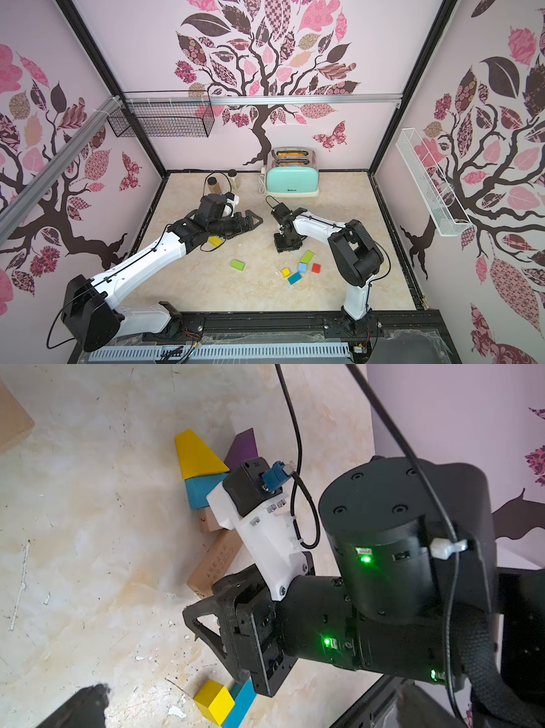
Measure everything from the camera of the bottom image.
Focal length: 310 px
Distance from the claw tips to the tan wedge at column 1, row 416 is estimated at 8.5 inches.
